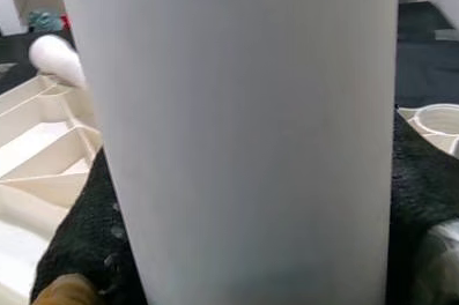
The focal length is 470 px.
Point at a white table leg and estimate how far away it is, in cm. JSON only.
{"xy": [228, 67], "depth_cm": 5.6}
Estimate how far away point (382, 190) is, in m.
0.061
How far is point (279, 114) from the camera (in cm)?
5.8
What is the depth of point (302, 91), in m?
0.058
